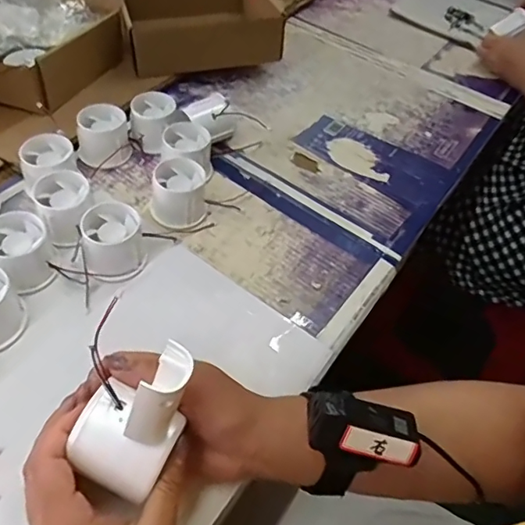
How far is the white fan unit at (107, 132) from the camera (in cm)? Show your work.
Edge pixels: (104, 103), (104, 168)
Real size: about 7.3 cm
Apparent size = 168 - 103 = 65 px
Focal length: about 500 px
Distance = focal length * real size / apparent size = 500 * 7.3 / 65 = 56.2 cm
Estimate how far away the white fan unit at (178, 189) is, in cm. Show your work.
Edge pixels: (177, 157), (177, 230)
Real size: about 7.4 cm
Apparent size = 230 - 157 = 73 px
Distance = focal length * real size / apparent size = 500 * 7.4 / 73 = 50.7 cm
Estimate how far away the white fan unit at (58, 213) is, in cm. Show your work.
Edge pixels: (62, 169), (62, 247)
Real size: about 7.5 cm
Apparent size = 247 - 169 = 78 px
Distance = focal length * real size / apparent size = 500 * 7.5 / 78 = 48.1 cm
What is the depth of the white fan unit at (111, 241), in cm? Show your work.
Edge pixels: (111, 200), (111, 281)
Real size: about 7.4 cm
Apparent size = 281 - 200 = 81 px
Distance = focal length * real size / apparent size = 500 * 7.4 / 81 = 45.7 cm
